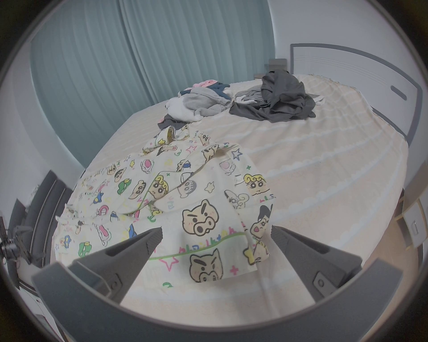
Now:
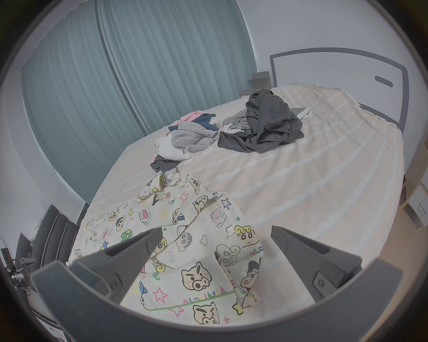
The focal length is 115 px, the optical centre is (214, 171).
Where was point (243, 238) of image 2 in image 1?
[252, 186]
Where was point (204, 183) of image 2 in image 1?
[214, 139]
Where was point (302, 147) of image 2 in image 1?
[313, 124]
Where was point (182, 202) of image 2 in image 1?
[188, 154]
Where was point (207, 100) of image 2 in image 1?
[220, 77]
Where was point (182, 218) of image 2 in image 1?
[188, 165]
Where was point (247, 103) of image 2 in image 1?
[263, 77]
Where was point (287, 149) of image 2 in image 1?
[298, 123]
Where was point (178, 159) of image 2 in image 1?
[188, 121]
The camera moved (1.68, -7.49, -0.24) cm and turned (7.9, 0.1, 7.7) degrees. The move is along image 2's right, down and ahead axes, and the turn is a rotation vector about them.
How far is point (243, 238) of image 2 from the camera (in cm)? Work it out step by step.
In image 1: (252, 186)
Lens distortion: too large to triangulate
Depth by eye ~ 18.1 cm
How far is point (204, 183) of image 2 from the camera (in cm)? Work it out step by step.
In image 1: (214, 139)
Lens distortion: small
Corrected for the turn = (214, 139) rotated by (-7.9, -0.1, -7.7) degrees = (211, 156)
Parallax in y = 156 - 183 = -27 px
Pixels from centre = 156 - 171 = -15 px
Depth = (focal length * move down - pixels from centre * move ahead) / parallax = (115 * (-7.49) - (-15) * (-0.24)) / (-27) = (-861.35 - 3.6) / (-27) = -864.95 / (-27) = 32.0 cm
